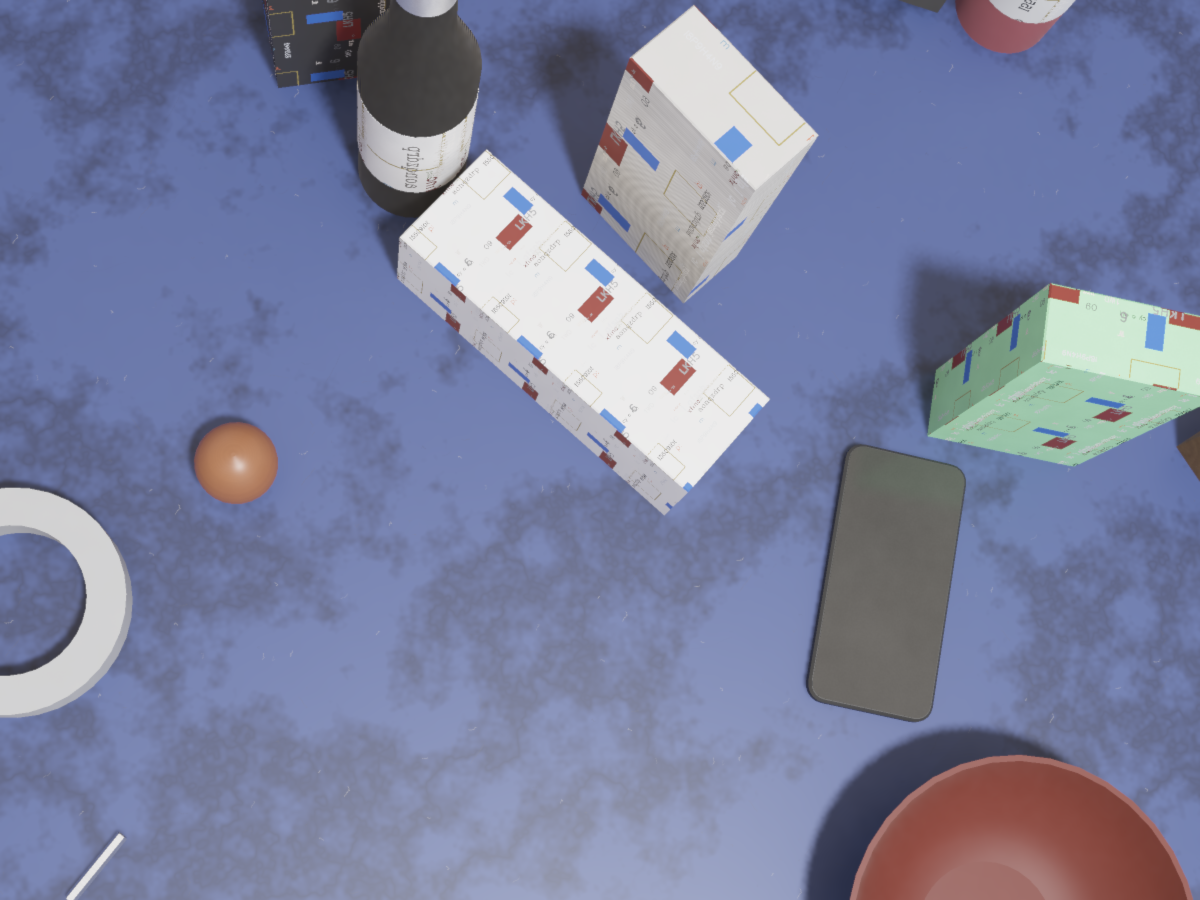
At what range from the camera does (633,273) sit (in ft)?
3.090

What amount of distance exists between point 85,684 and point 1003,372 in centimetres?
48.7

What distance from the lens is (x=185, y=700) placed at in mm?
859

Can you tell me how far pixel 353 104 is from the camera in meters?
0.940

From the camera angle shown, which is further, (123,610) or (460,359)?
(460,359)

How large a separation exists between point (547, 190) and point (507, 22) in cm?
10.4

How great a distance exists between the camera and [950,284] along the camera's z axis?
38.08 inches

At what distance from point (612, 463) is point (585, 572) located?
0.061 metres

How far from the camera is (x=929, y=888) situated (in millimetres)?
888

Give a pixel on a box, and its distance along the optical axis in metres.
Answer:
(576, 332), 0.857 metres

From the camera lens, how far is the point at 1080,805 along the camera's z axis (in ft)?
2.876

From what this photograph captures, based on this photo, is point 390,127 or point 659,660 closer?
point 390,127

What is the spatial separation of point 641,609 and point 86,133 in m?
0.401

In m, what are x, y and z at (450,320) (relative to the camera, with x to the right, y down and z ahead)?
(-0.082, -0.071, 0.911)

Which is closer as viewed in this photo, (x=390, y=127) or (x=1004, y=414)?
(x=390, y=127)

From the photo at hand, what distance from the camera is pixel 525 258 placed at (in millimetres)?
861

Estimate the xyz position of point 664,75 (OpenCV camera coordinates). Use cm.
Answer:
(3.0, -17.4, 77.4)

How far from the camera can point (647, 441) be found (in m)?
0.850
